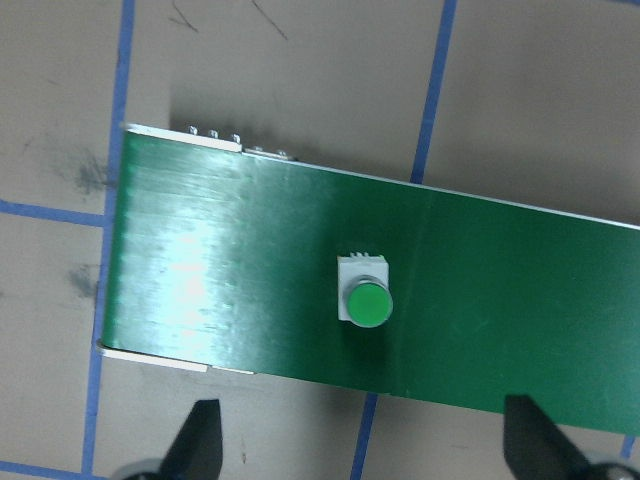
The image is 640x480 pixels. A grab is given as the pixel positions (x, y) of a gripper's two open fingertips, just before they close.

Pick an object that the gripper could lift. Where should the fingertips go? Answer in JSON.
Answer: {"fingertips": [[321, 287], [402, 287]]}

